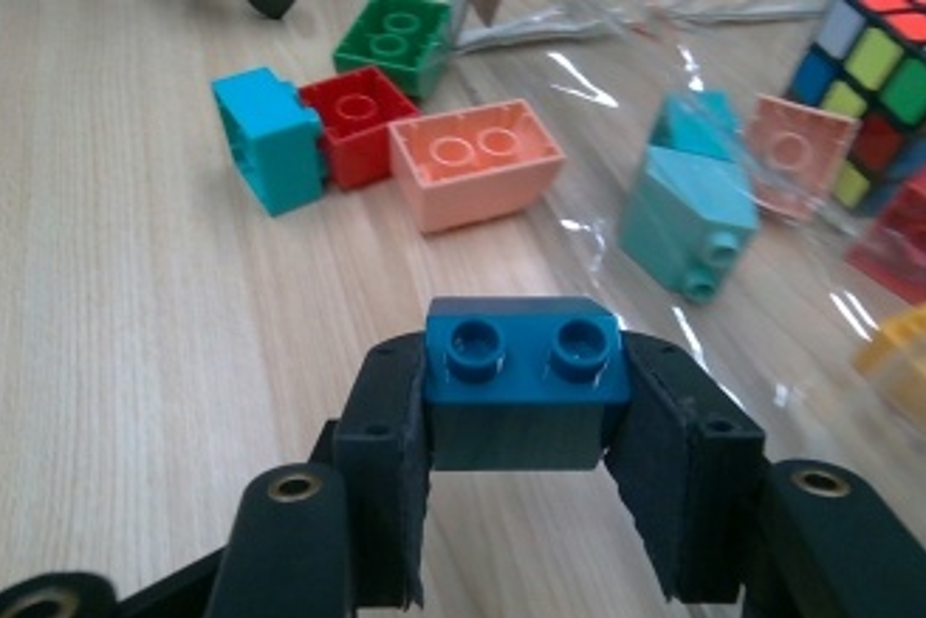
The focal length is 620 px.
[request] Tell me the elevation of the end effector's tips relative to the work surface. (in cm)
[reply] 5.1cm
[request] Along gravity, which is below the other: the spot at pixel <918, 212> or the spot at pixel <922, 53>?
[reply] the spot at pixel <918, 212>
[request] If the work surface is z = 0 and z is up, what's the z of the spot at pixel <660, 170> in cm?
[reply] 3.1cm
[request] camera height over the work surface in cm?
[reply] 14.8cm
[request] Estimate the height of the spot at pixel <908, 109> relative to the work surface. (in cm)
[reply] 4.3cm
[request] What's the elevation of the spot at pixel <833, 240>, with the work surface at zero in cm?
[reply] 0.0cm
